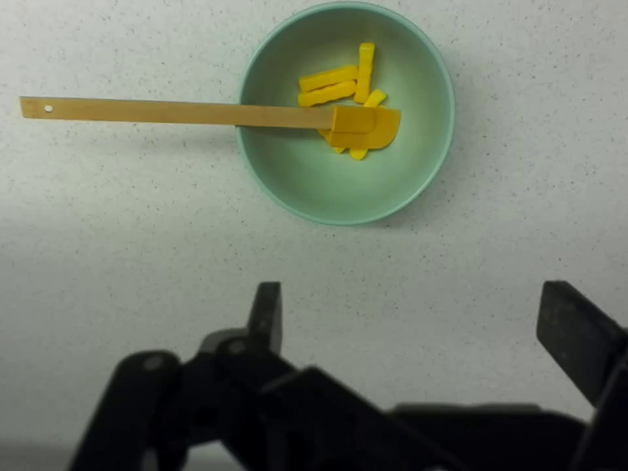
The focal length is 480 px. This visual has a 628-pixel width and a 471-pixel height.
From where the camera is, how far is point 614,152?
1.478 feet

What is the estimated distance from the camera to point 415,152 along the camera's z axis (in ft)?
1.38

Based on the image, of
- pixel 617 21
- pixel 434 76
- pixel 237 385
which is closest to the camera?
pixel 237 385

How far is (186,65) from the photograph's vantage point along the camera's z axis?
0.44m

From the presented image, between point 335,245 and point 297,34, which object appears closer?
point 297,34

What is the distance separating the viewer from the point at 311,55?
414 millimetres

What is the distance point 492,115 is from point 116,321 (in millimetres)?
452

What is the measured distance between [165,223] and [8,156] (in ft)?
0.54

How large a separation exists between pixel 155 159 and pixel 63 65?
114 millimetres

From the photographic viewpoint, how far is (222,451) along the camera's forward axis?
606 millimetres

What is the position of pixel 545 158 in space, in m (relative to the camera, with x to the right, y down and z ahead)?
(0.220, -0.073, 0.456)

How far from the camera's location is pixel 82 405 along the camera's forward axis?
23.29 inches

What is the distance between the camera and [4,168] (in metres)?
0.48

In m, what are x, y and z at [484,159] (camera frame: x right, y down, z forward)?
(0.163, -0.073, 0.458)

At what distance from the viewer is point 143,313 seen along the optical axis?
1.767ft

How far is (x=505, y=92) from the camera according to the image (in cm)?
43.5

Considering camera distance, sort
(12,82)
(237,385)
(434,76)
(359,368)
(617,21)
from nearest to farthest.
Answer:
(237,385) < (434,76) < (617,21) < (12,82) < (359,368)

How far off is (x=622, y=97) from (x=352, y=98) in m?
0.24

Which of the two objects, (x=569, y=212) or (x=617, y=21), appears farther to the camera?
(x=569, y=212)

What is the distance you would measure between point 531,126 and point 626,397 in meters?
0.41

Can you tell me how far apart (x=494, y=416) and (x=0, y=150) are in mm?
524

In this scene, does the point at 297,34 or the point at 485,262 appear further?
the point at 485,262

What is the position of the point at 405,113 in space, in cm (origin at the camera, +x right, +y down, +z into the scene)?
(8.2, -11.0, 43.2)
